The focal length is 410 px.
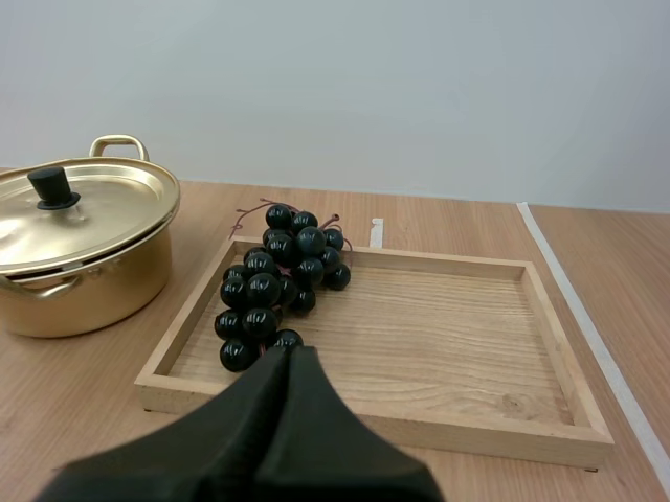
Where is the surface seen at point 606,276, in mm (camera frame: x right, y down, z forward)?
(239, 19, 358)

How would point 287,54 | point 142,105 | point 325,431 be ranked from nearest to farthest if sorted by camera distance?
1. point 325,431
2. point 287,54
3. point 142,105

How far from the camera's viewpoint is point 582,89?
38.7 centimetres

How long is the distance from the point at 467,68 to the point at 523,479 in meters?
0.349

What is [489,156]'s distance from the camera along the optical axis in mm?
438

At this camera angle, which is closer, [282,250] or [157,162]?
[282,250]

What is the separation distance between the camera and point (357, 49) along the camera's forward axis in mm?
391

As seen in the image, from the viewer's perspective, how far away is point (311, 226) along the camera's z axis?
295mm

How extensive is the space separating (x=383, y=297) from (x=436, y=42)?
0.248m

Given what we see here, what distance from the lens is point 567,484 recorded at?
0.694 ft

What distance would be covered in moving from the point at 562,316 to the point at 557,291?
0.032 m

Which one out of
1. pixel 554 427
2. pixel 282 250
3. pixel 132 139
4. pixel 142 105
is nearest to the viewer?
pixel 554 427

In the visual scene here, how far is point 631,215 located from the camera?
446 mm

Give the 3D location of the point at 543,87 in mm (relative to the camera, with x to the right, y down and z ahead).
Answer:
(200, -163, 390)

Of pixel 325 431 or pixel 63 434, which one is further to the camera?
pixel 63 434

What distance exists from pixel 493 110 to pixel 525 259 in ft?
0.511

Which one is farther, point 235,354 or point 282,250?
point 282,250

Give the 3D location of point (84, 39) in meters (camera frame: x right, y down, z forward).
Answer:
(-0.263, -0.225, 0.417)

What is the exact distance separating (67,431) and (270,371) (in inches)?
8.27

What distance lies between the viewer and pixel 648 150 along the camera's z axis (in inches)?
16.25

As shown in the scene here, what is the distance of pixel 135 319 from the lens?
0.305 meters

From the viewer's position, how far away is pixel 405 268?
13.57 inches

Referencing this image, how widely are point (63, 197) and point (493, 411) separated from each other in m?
0.321
